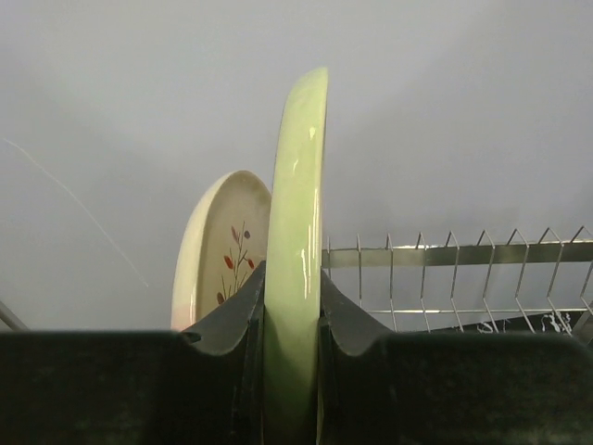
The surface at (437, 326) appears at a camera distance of 69.5 cm.
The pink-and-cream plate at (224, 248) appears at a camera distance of 21.2 cm.
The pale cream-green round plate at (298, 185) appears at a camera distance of 10.3 cm.
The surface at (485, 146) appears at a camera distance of 45.1 cm.
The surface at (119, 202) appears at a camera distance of 45.2 cm.
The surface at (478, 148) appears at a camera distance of 45.2 cm.
